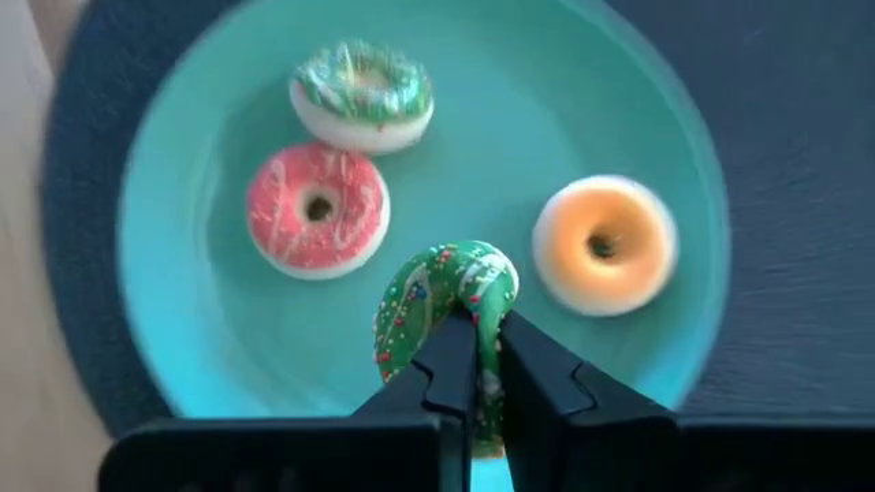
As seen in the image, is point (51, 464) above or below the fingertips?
below
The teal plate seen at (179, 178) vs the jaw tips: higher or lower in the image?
higher
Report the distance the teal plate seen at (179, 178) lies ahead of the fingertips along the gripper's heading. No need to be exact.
5 centimeters
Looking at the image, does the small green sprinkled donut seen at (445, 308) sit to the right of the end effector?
no
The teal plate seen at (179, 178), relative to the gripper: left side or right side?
left
